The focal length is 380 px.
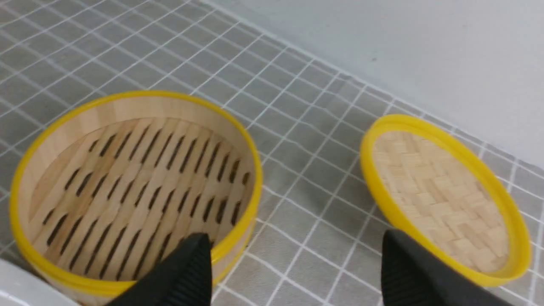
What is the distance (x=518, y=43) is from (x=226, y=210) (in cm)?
38.8

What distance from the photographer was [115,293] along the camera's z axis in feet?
0.972

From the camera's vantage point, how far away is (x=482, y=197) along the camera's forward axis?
1.552 ft

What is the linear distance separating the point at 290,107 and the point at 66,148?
0.914 feet

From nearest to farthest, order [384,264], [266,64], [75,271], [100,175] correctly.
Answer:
[384,264]
[75,271]
[100,175]
[266,64]

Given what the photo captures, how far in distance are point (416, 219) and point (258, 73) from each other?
0.308 metres

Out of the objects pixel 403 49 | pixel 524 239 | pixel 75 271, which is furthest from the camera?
pixel 403 49

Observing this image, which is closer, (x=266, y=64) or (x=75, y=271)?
(x=75, y=271)

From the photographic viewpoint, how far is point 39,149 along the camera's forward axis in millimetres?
367

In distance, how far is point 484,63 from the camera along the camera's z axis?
0.488 meters

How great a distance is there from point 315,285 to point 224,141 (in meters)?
0.188

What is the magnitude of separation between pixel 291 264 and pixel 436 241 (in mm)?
149

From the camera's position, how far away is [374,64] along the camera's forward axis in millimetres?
572

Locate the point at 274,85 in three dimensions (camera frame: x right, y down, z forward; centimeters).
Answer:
(-0.8, -10.8, 56.1)

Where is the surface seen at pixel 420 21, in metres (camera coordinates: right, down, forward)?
(0.181, -0.178, 0.498)

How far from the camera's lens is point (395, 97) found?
1.911 ft

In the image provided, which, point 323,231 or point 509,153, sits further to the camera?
point 509,153

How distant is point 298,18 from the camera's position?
23.30 inches

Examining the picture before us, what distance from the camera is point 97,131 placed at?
0.428m

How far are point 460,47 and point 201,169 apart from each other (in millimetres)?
357

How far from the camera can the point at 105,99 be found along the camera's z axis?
40.8 cm

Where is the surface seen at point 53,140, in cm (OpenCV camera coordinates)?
(-22.2, -2.0, 38.1)

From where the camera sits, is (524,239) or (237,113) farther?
(237,113)
